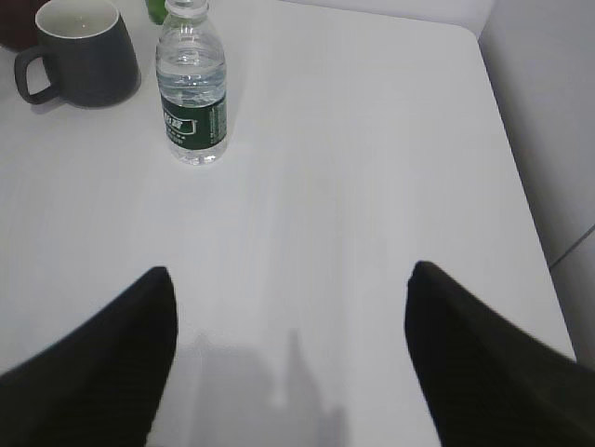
Can you tell me whether the surface at [252, 424] or the surface at [578, 26] is closer to the camera?
the surface at [252, 424]
How far does the camera sit from the surface at [424, 84]? (Unit: m)
approx. 0.586 m
Length of the straight line joining the surface at [107, 216] and the surface at [72, 163]? (Unit: m)
approx. 0.083 m
What's the camera's distance to the surface at [107, 216]? (Unit: m)
approx. 0.430 m
Which is nearer to us in this shot, the surface at [139, 49] or the surface at [72, 163]?
the surface at [72, 163]
If I'm looking through this camera, how far away is the surface at [472, 84]? (Unit: m)
approx. 0.592 m
